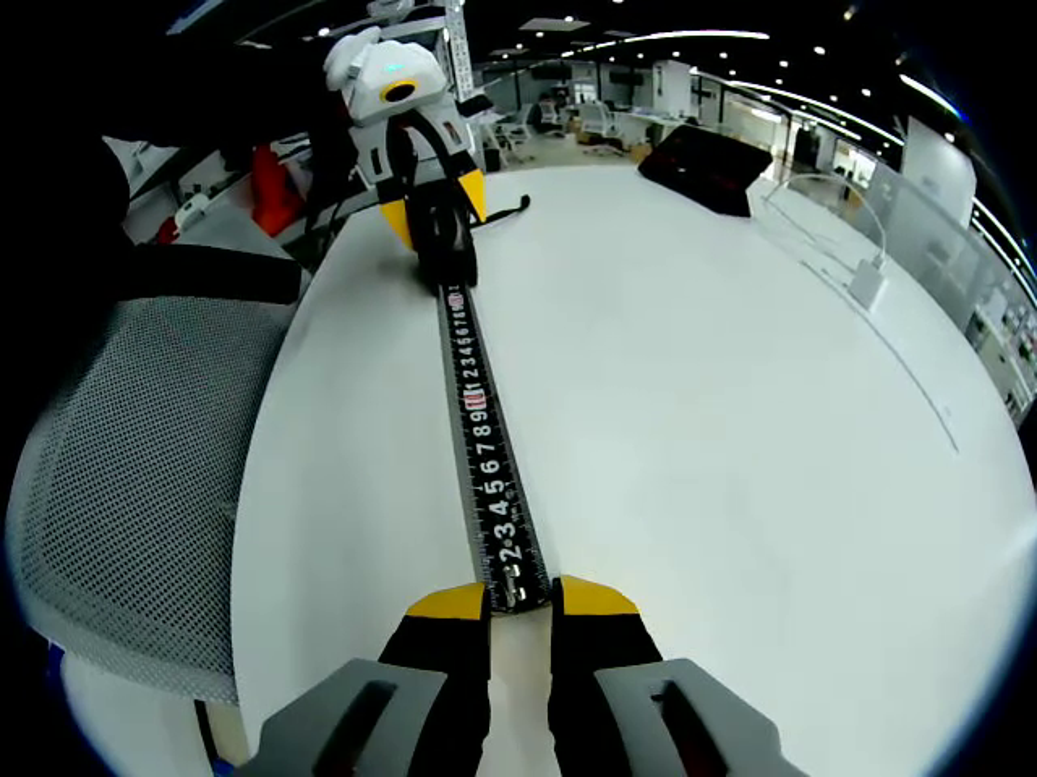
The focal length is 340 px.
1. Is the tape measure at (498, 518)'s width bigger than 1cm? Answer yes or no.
Yes
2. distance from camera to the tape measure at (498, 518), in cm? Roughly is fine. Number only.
14
